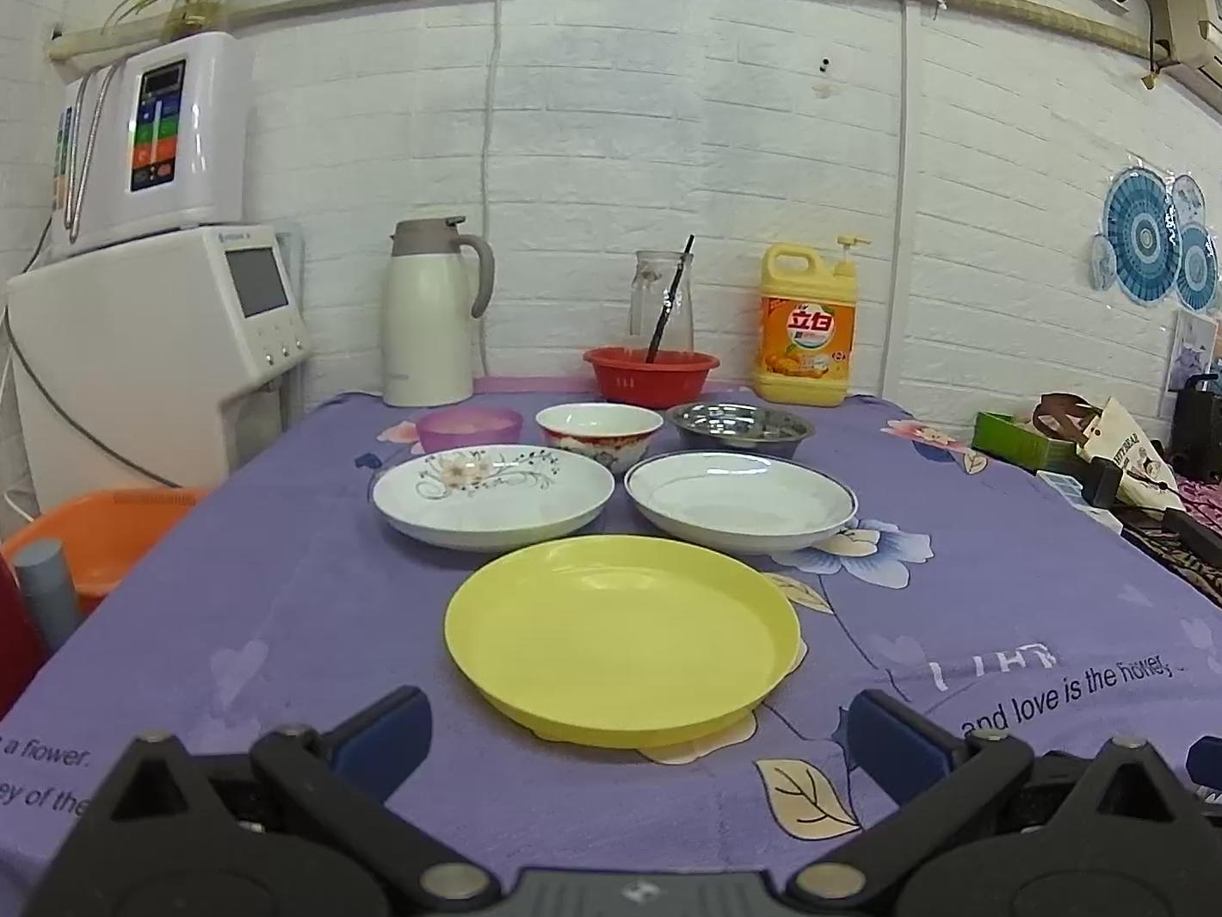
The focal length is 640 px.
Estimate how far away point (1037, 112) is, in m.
0.816
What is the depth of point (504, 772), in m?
0.236
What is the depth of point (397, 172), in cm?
75.6
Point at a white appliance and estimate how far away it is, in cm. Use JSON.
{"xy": [164, 344], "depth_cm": 58.6}
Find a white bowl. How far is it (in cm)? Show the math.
Location: (499, 496)
Edge pixels: (373, 498), (608, 498)
Size in pixels = 608 - 373 = 235 px
Real size ~ 16.5 cm
Distance from the camera = focal length * real size / size in pixels = 640 * 16.5 / 235 = 44.9 cm
